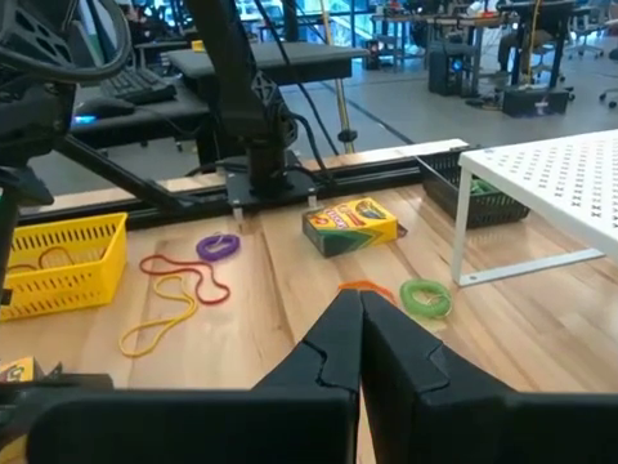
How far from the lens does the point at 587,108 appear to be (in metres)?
3.582

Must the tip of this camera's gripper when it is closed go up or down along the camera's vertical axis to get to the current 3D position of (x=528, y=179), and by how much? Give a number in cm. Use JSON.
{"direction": "up", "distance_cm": 5.7}

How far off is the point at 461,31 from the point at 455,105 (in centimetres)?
74.4

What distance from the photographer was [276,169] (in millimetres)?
594

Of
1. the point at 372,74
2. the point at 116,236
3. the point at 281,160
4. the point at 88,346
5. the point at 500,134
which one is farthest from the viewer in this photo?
the point at 372,74

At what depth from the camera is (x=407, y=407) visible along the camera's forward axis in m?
0.063

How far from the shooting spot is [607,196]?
265mm

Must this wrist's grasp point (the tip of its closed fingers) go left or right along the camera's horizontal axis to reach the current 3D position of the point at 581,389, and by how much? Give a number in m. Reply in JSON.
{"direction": "right", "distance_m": 0.185}

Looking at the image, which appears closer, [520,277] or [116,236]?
[520,277]

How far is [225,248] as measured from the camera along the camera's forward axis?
509 mm

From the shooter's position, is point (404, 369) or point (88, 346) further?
point (88, 346)

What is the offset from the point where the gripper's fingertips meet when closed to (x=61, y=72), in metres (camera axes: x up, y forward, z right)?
(0.109, 0.131, -0.154)

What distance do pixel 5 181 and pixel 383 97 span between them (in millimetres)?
4598

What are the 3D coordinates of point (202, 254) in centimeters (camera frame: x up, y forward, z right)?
(-2.7, 50.3, -12.6)

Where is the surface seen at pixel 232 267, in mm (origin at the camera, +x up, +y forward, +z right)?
(-40, 480, -87)

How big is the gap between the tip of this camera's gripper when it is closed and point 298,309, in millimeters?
303

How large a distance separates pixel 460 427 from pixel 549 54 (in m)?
4.830

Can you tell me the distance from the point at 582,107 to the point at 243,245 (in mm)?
4168

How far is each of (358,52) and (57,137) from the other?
97.4 centimetres

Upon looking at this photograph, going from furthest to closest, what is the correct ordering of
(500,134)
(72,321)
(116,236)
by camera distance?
(500,134), (116,236), (72,321)

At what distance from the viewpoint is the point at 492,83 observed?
401.5 cm

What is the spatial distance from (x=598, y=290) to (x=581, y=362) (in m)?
0.109

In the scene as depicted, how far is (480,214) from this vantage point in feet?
1.636

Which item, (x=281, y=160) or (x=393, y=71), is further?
(x=393, y=71)

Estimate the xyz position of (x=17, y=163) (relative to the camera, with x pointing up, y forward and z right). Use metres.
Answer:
(0.041, 0.252, -0.172)

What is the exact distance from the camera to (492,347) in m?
0.340

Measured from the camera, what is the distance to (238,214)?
57.8cm
